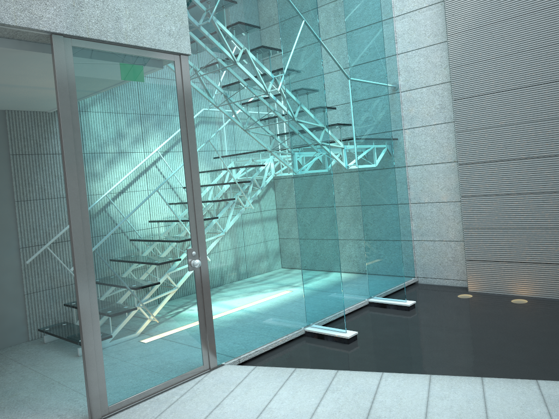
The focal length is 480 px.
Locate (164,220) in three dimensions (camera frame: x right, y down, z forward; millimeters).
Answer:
(-700, 167, 2946)

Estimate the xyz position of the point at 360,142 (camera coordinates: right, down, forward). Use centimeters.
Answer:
(75, -47, 450)

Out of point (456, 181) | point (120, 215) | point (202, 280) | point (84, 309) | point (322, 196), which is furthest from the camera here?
point (456, 181)

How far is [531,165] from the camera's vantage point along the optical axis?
14.0ft

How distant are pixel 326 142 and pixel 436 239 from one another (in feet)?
7.04

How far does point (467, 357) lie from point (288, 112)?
2165 millimetres

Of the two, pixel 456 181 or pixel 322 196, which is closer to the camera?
pixel 322 196

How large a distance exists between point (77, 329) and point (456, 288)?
140 inches

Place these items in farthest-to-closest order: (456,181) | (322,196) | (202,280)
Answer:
(456,181) > (322,196) > (202,280)

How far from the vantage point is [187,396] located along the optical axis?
277cm

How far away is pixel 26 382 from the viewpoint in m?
3.22

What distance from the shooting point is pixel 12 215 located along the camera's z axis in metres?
4.15

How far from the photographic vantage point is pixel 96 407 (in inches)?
101

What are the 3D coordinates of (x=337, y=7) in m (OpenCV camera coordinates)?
(0.53, -1.70, 4.43)

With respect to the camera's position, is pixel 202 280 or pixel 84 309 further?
pixel 202 280

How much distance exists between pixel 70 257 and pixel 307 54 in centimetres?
283

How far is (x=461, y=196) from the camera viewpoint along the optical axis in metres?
4.68

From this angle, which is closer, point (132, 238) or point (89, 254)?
point (89, 254)

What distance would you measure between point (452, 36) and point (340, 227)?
2.15 meters

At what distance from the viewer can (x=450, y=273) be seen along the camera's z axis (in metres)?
5.01

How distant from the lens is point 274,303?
361 centimetres

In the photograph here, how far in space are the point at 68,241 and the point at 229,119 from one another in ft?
7.11

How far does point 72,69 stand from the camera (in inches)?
101
